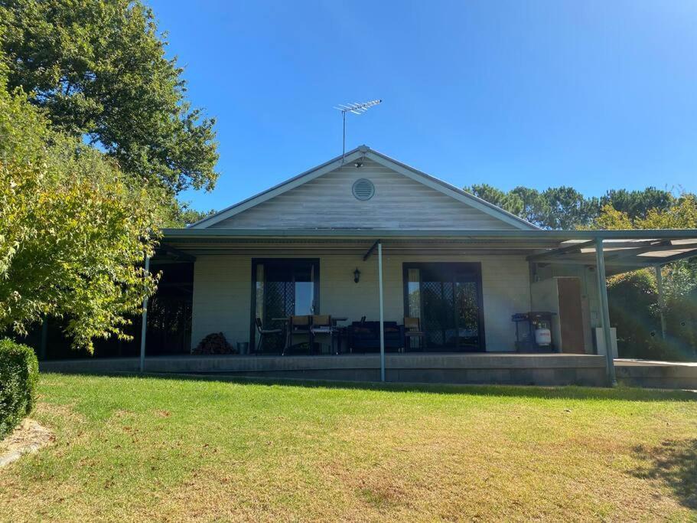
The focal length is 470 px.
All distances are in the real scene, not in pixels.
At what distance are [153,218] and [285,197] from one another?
6108 millimetres

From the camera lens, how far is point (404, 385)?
7652 millimetres

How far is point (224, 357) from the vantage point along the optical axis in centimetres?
873

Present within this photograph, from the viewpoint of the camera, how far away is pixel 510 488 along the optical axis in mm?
3430

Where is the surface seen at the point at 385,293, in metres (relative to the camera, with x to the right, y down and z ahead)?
(0.88, 0.75, 10.96)

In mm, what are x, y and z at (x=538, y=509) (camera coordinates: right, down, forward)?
(1275, 1665, 3148)

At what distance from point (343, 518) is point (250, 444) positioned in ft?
4.85

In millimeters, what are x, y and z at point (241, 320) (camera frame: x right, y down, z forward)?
(-2439, 1342, 10672)

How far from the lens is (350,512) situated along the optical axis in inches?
121

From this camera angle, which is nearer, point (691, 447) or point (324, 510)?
point (324, 510)

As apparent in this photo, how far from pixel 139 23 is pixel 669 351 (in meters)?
21.5

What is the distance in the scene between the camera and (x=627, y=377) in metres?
8.44

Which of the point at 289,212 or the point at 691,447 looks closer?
the point at 691,447

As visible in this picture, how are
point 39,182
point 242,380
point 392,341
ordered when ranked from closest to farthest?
point 39,182 < point 242,380 < point 392,341

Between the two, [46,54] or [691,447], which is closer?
[691,447]

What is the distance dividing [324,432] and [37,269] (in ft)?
9.81

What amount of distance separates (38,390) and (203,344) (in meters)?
4.55

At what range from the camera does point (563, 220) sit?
44.7m

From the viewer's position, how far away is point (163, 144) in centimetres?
2034

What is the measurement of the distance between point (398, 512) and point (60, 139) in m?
14.6

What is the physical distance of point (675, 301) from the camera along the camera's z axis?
12.4 metres

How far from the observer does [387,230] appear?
8453 millimetres

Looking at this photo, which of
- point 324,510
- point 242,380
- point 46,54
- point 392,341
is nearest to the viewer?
point 324,510
